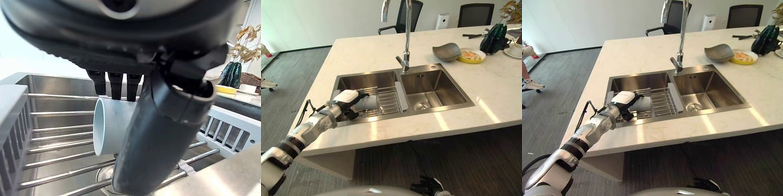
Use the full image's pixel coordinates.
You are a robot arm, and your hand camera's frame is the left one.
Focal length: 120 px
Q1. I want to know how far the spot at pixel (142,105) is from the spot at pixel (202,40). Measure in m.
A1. about 0.038 meters

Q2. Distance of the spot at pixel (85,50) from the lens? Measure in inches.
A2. about 2.2 inches

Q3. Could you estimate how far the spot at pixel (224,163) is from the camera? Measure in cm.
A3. about 13.0 centimeters

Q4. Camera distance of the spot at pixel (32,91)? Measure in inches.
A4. about 12.0 inches

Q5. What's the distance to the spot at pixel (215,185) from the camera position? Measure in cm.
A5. about 10.3 centimeters

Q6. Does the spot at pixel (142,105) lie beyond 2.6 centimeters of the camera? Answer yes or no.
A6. yes

